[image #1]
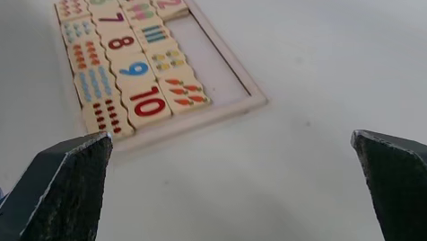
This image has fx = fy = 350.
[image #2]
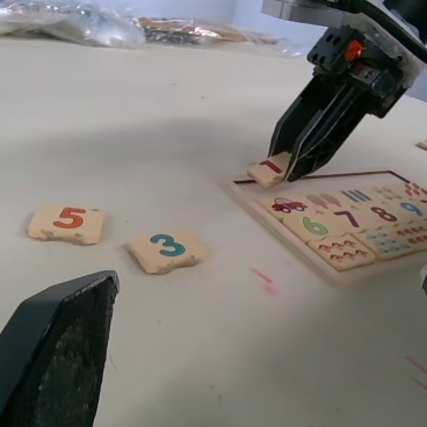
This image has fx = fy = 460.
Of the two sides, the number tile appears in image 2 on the left.
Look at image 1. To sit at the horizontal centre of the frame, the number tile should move right.
